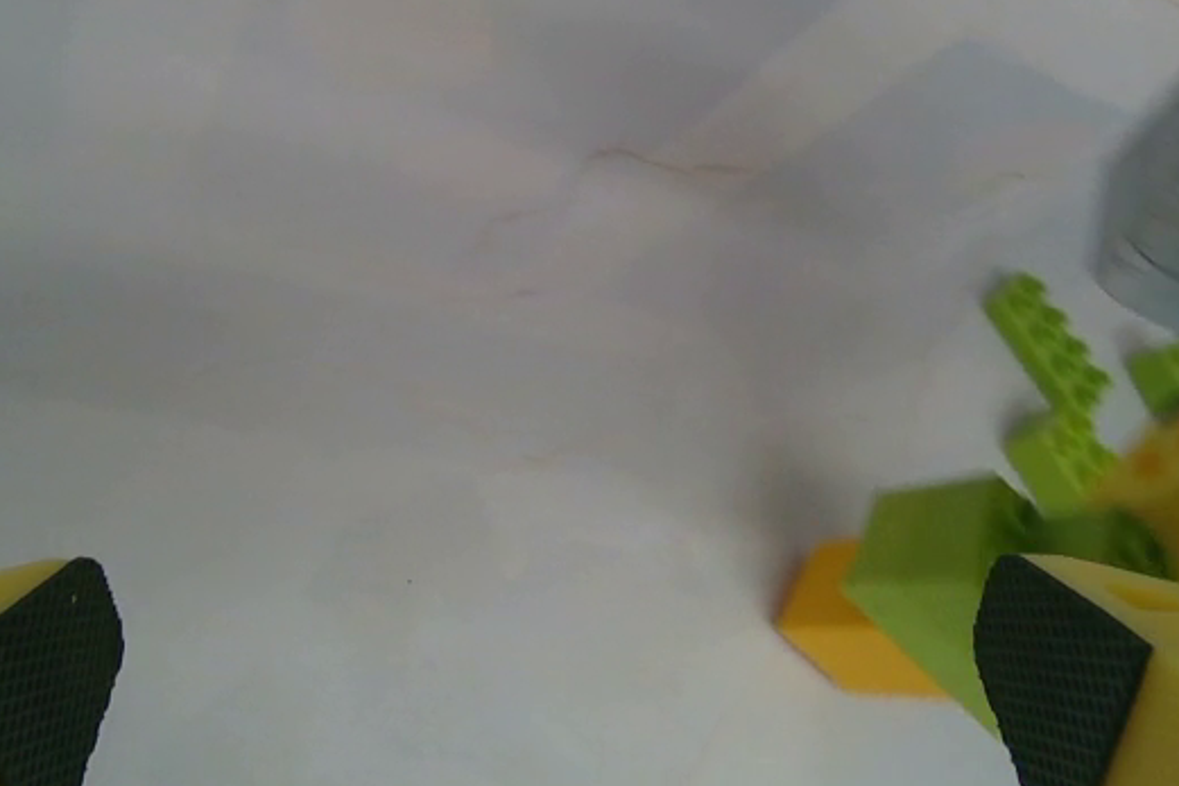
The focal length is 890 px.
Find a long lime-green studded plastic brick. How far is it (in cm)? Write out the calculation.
Position in the image: (1030, 322)
Endpoints: (1002, 284), (1092, 409)
Size in pixels = √((1092 - 1002)² + (409 - 284)²) = 154 px
Real size ≈ 6.2 cm
Depth = focal length · real size / size in pixels = 890 · 6.2 / 154 = 35.8 cm
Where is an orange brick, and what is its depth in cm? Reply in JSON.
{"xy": [818, 621], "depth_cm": 24.7}
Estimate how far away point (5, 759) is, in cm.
7.6
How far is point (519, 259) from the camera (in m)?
0.268
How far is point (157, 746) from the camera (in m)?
0.176
